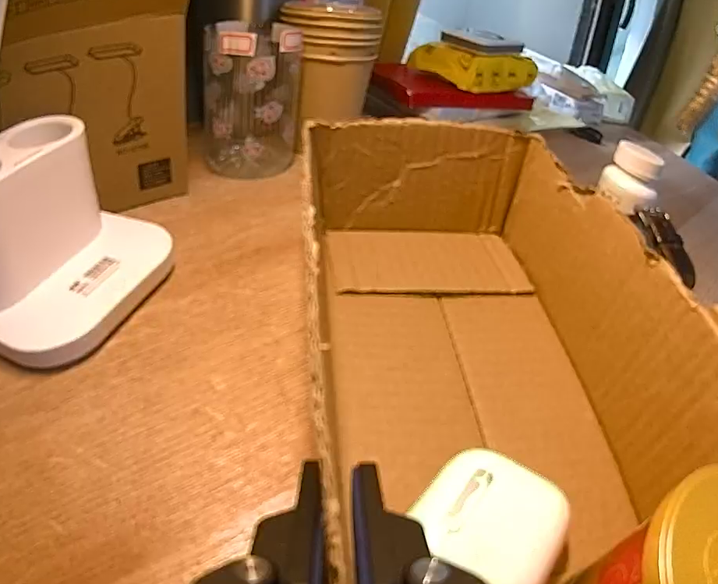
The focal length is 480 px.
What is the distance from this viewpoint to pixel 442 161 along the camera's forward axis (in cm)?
24.7

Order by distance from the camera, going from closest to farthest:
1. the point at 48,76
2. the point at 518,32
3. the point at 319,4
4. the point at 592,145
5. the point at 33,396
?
the point at 33,396
the point at 48,76
the point at 319,4
the point at 592,145
the point at 518,32

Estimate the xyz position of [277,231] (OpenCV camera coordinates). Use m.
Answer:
(-0.045, -0.034, 0.265)

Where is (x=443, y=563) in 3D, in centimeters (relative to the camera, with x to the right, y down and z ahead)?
(1.6, 4.8, 7.6)

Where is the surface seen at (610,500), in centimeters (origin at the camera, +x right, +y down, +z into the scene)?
(9.6, 7.4, 14.9)

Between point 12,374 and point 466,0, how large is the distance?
2.657 m

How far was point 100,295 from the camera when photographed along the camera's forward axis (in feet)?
0.614

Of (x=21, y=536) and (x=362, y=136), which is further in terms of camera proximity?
(x=362, y=136)

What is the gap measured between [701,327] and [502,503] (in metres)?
0.090

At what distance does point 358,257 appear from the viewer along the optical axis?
24.6 centimetres

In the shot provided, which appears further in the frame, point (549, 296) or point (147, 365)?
point (549, 296)

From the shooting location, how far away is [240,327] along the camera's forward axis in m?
0.201

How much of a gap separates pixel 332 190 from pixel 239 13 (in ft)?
0.608

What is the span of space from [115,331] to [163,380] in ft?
0.125

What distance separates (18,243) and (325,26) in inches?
9.24

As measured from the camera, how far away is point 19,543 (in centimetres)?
10.8

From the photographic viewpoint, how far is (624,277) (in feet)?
0.568

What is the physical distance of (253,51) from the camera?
261 millimetres

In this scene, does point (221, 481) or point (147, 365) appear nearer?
point (221, 481)

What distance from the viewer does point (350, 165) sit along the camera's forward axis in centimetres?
24.3

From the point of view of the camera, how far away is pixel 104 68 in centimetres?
21.3

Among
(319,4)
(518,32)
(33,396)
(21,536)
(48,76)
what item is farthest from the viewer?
(518,32)

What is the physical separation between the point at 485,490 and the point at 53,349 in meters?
0.165
